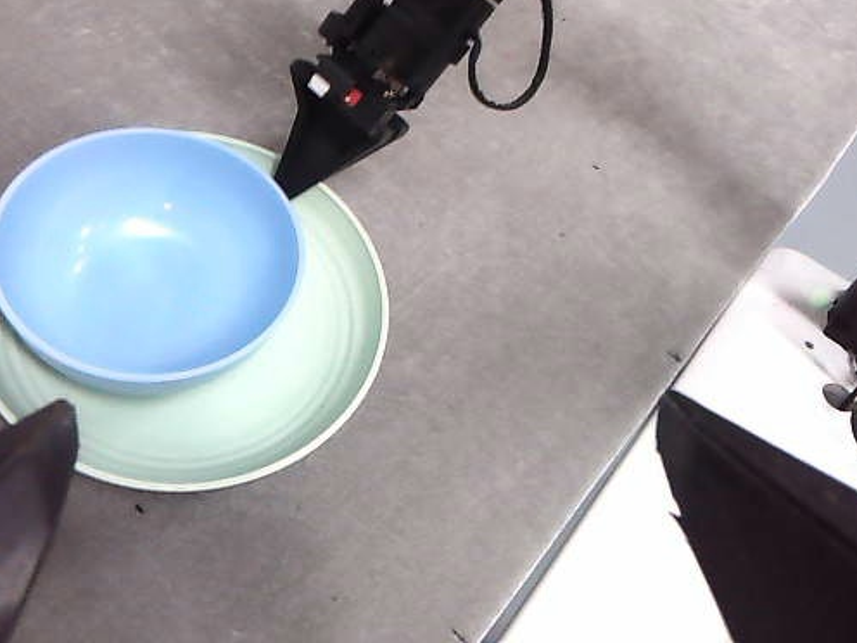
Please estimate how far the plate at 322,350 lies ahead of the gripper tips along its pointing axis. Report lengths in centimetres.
About 27.4 cm along the axis.
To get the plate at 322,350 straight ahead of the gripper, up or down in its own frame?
Go down.
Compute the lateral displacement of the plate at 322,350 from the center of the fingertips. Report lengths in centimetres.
Approximately 2.8 cm left.
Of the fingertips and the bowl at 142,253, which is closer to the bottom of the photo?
The fingertips are closer to the bottom edge than the bowl at 142,253.
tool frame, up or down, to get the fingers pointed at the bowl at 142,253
Move down.
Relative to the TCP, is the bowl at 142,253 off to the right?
no
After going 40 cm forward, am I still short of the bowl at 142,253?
no
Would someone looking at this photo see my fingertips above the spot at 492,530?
Yes.
